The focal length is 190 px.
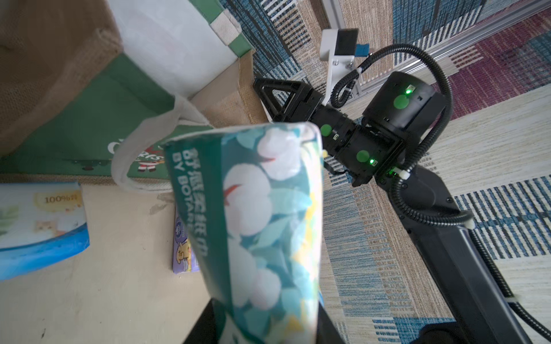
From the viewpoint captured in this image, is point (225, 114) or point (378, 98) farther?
point (225, 114)

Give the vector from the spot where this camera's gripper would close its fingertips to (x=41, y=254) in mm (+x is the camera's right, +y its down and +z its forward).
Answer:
(-185, 17, 62)

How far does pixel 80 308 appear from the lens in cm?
22.3

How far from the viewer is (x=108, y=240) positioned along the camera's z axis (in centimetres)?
26.1

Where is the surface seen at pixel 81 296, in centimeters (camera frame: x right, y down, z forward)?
(-21.8, 14.3, 22.6)

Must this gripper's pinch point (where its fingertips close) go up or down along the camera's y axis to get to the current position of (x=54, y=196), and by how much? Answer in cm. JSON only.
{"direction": "up", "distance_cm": 2.6}

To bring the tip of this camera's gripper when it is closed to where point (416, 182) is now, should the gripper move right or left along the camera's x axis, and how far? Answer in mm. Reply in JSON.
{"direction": "right", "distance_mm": 180}

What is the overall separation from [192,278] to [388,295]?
583 millimetres

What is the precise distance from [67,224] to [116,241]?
0.109 m

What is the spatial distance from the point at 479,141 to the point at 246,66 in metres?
0.699

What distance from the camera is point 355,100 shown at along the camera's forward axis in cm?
74.8

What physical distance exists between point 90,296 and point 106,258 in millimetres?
40

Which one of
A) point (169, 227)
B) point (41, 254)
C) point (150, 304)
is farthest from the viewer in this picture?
point (169, 227)

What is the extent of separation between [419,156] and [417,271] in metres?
0.506

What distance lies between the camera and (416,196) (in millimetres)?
234

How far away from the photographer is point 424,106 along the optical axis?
0.224 meters

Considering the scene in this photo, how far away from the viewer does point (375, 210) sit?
2.069ft

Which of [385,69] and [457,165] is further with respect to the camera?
[385,69]

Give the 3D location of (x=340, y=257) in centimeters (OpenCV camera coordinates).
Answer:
(25.5, 29.2, 66.2)

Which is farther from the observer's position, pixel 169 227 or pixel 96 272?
pixel 169 227

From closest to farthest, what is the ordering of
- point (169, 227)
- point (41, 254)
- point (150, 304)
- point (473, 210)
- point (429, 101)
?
point (41, 254)
point (429, 101)
point (150, 304)
point (169, 227)
point (473, 210)

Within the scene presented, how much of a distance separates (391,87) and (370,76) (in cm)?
56.0

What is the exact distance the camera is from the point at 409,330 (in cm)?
54.4

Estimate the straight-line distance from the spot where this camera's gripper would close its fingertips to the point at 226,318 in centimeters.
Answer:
3.7

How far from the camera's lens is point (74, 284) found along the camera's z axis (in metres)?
0.224

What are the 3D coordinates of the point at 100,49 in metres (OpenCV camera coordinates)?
(-0.086, -0.058, 0.100)

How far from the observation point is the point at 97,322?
231 millimetres
